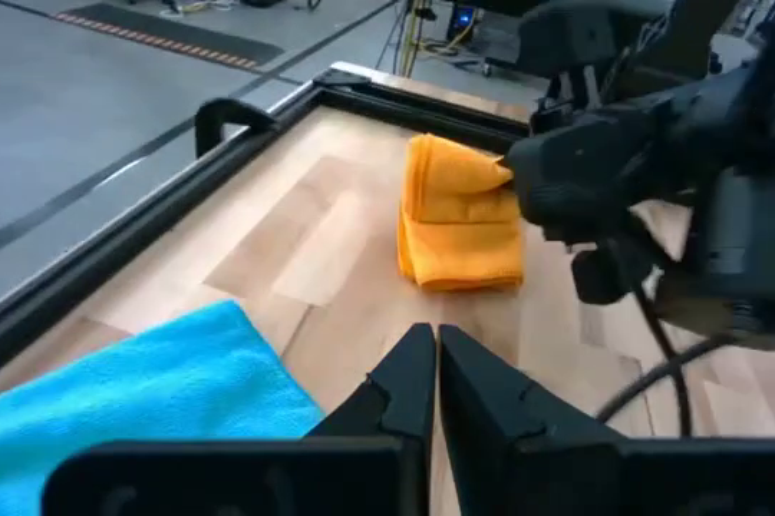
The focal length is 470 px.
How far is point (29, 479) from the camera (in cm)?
18.8
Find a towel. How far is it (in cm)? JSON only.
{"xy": [461, 238], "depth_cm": 35.9}
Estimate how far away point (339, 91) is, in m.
0.595
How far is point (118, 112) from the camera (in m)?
2.227
